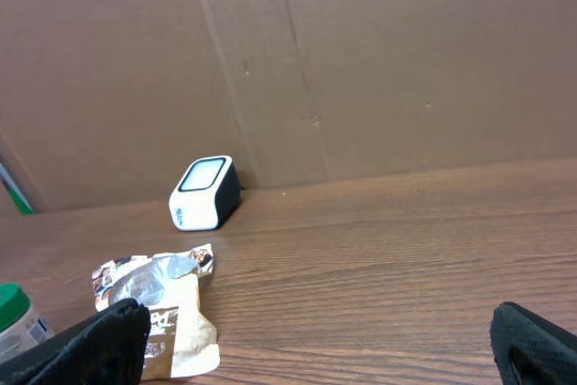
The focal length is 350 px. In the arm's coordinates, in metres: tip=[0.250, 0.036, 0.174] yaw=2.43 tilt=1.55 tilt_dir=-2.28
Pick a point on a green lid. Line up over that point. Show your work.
Green lid: at (8, 299)
Spot straight below the gripper: below the picture
Gap right in the picture ≈ -0.350 m
Gap up in the picture ≈ 0.192 m
Picture right, in the arm's axes = (cos(yaw), sin(yaw)) = (cos(2.43), sin(2.43)) = (-0.757, 0.653)
Picture up, in the arm's axes = (-sin(yaw), cos(yaw)) = (-0.653, -0.757)
Move = gap right × picture right + gap up × picture up = -0.350 × (-0.757, 0.653) + 0.192 × (-0.653, -0.757) = (0.140, -0.374) m
New position = tip + move = (0.250, 0.036) + (0.140, -0.374) = (0.390, -0.338) m
Distance to move = √(0.140² + (-0.374)²) = 0.399 m
Lined up before moving (within 0.02 m)? 0.399 ≥ 0.02, so no
